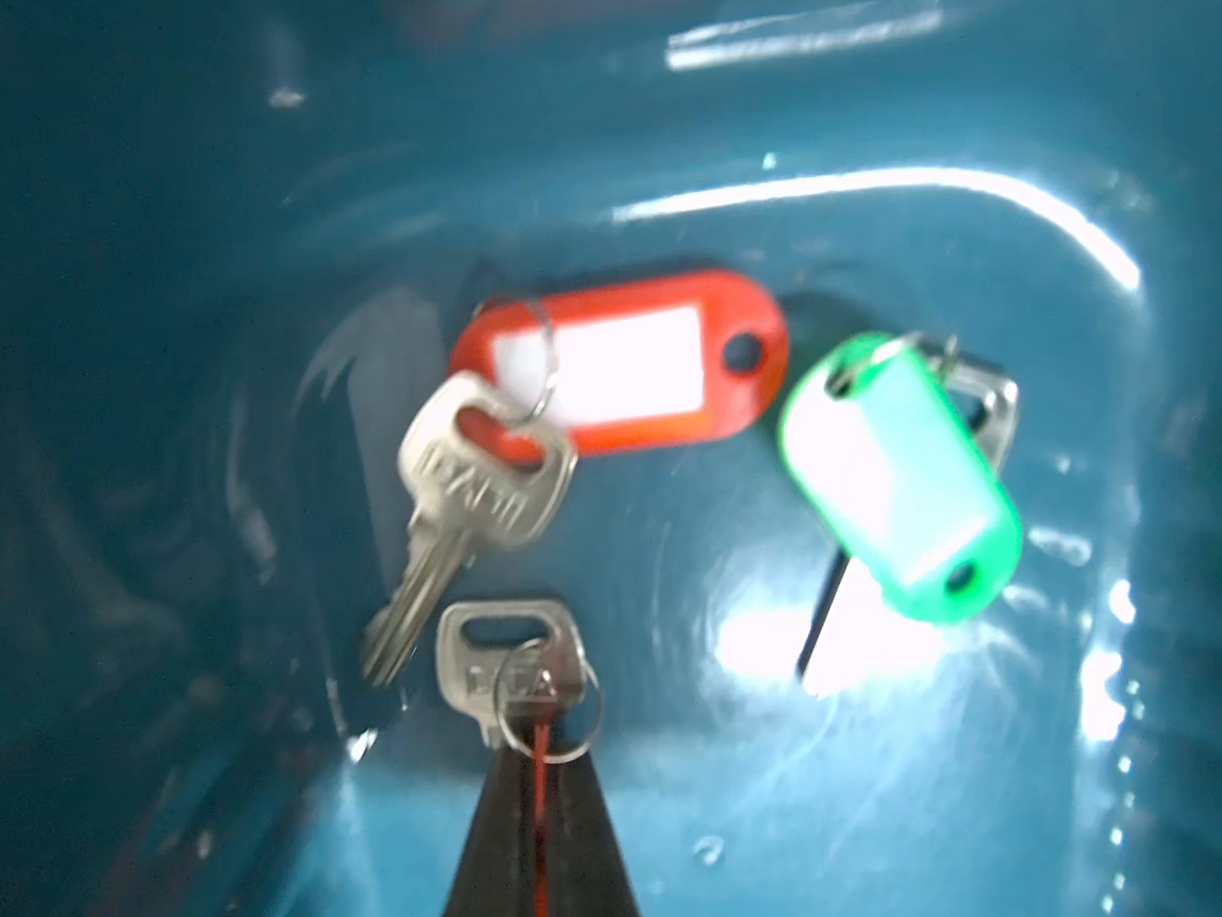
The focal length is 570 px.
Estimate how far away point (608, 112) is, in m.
0.076
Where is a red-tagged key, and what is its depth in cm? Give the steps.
Location: (672, 349)
Endpoints: (500, 389), (787, 342)
Span in the image = sqrt((787 - 500)^2 + (389 - 342)^2) = 291 px
Actual span: about 4.1 cm
Distance = focal length * actual span / span in the image = 570 * 4.1 / 291 = 8.0 cm
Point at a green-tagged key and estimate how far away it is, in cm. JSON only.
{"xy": [879, 450], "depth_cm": 7.9}
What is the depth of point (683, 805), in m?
0.102
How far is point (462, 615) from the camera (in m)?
0.094
